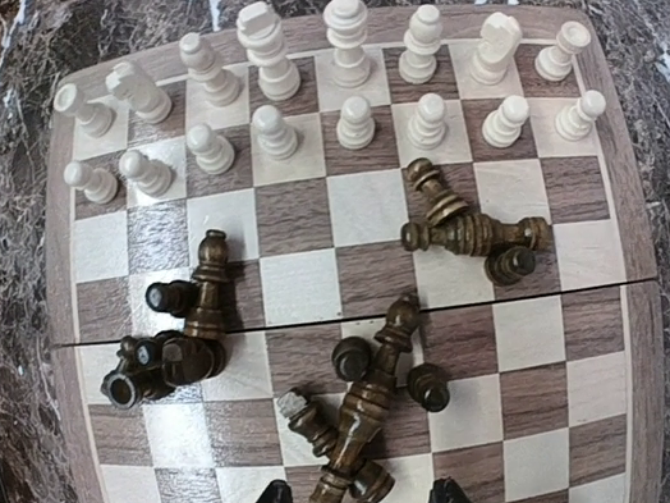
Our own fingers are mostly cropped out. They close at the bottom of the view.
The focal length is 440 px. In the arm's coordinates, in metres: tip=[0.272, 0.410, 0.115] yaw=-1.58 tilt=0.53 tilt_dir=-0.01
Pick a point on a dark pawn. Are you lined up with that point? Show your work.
Dark pawn: pixel (427, 379)
Spot straight below the gripper: (362, 438)
Gap right in the picture ≈ 0.025 m
Gap up in the picture ≈ 0.019 m
Picture right, in the arm's axes = (cos(yaw), sin(yaw)) = (cos(-1.58), sin(-1.58)) = (-0.009, -1.000)
Picture up, in the arm's axes = (-sin(yaw), cos(yaw)) = (1.000, -0.009)
Move = gap right · picture right + gap up · picture up = 0.025 · (-0.009, -1.000) + 0.019 · (1.000, -0.009) = (0.019, -0.025) m
Target = tip + move = (0.272, 0.410) + (0.019, -0.025) = (0.291, 0.385) m
Distance to move = √(0.019² + (-0.025)²) = 0.031 m
Lined up (within 0.02 m)? 0.031 ≥ 0.02, so no
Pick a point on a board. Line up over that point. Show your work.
Board: pixel (553, 356)
Spot straight below the gripper: (362, 438)
Gap right in the picture ≈ 0.080 m
Gap up in the picture ≈ 0.025 m
Picture right, in the arm's axes = (cos(yaw), sin(yaw)) = (cos(-1.58), sin(-1.58)) = (-0.009, -1.000)
Picture up, in the arm's axes = (-sin(yaw), cos(yaw)) = (1.000, -0.009)
Move = gap right · picture right + gap up · picture up = 0.080 · (-0.009, -1.000) + 0.025 · (1.000, -0.009) = (0.024, -0.080) m
Target = tip + move = (0.272, 0.410) + (0.024, -0.080) = (0.296, 0.330) m
Distance to move = √(0.024² + (-0.080)²) = 0.084 m
Already lined up (within 0.02 m)? 0.084 ≥ 0.02, so no
